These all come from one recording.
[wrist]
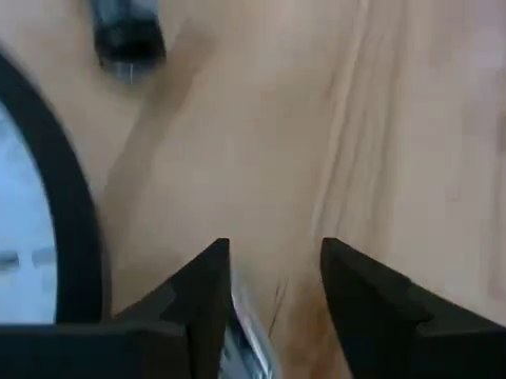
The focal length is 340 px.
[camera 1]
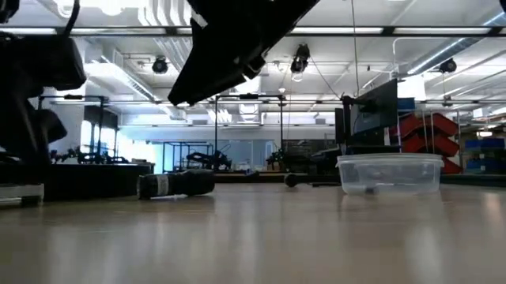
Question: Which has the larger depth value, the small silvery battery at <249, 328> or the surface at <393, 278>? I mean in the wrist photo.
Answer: The small silvery battery at <249, 328>.

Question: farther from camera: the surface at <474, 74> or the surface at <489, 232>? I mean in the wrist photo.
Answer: The surface at <474, 74>.

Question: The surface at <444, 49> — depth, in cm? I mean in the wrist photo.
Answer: 24.0 centimeters.

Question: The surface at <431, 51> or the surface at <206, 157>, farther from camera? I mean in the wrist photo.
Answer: The surface at <431, 51>.

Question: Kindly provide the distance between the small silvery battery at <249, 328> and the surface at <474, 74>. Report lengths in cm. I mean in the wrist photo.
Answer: 23.7 centimeters.

